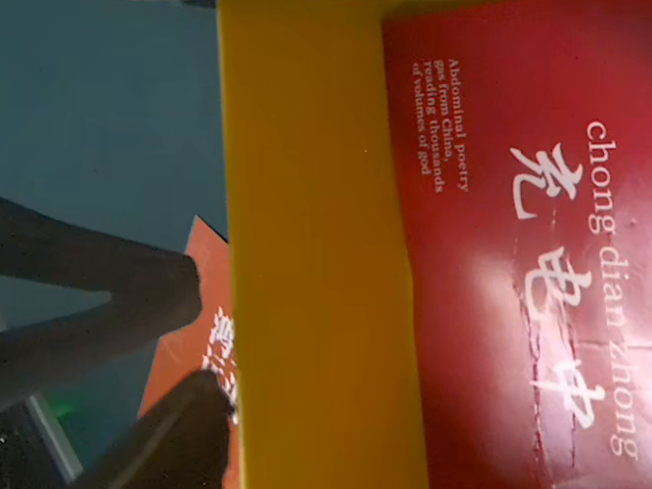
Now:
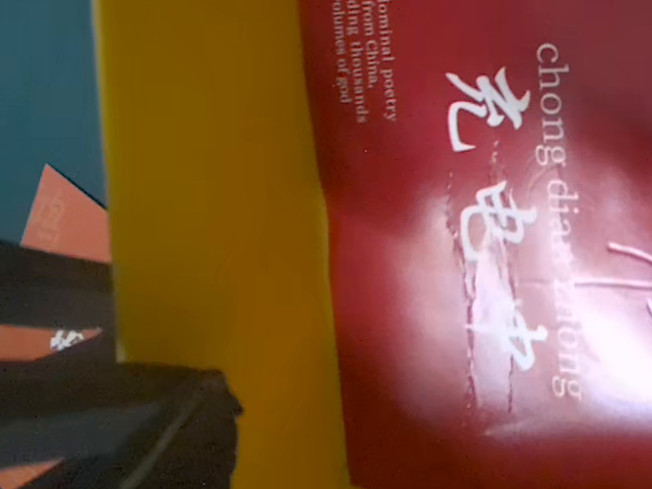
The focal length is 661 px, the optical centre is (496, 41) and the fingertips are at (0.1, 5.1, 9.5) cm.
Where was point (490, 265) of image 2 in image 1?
[552, 325]
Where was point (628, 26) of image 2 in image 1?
out of view
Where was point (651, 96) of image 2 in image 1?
out of view
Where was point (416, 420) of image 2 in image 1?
[490, 470]
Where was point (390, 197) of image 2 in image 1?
[464, 259]
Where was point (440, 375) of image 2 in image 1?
[510, 428]
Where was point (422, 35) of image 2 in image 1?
[489, 114]
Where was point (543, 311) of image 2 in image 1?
[601, 371]
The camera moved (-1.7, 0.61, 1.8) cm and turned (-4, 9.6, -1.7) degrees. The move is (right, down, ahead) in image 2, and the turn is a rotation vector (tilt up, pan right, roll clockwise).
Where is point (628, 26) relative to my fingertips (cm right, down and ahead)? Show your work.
Match in image 1: out of view, so can't triangulate
Depth ≈ 13.8 cm
Right of the camera = (x − centre x) × depth / focal length = (628 − 496) × 13.8 / 661 = 2.8 cm
Down from the camera = (y − centre y) × depth / focal length = (26 − 41) × 13.8 / 661 = -0.3 cm
From the fingertips = (right, down, depth) − fingertips = (2.8, -0.3, 13.8) − (0.1, 5.1, 9.5) = (2.7, -5.4, 4.3) cm
Between the fingers? no
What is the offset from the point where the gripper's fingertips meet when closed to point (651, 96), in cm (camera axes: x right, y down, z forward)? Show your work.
Match in image 1: out of view, so can't triangulate
Depth ≈ 13.7 cm
Right of the camera = (x − centre x) × depth / focal length = (651 − 496) × 13.7 / 661 = 3.2 cm
Down from the camera = (y − centre y) × depth / focal length = (96 − 41) × 13.7 / 661 = 1.1 cm
From the fingertips = (right, down, depth) − fingertips = (3.2, 1.1, 13.7) − (0.1, 5.1, 9.5) = (3.1, -4.0, 4.2) cm
Between the fingers? no
